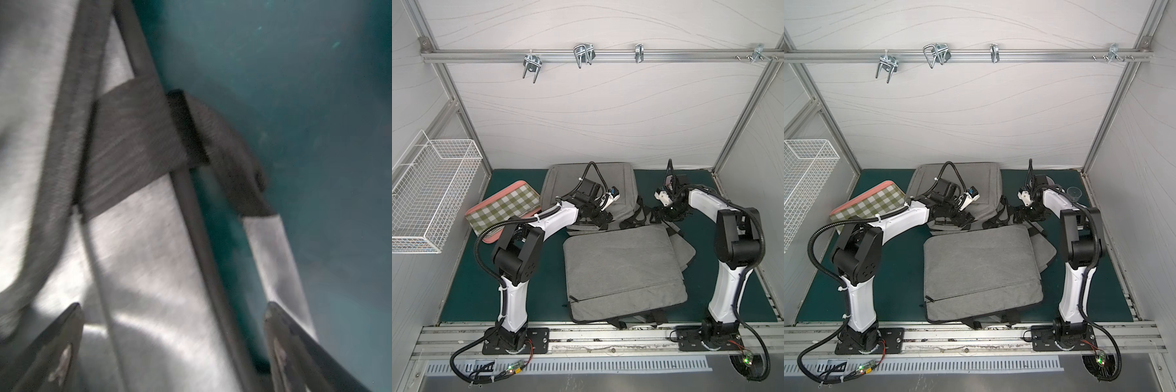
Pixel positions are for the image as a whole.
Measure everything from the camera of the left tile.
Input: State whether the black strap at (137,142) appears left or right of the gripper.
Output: Left!
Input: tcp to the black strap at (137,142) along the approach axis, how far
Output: Estimated 2.1 cm.
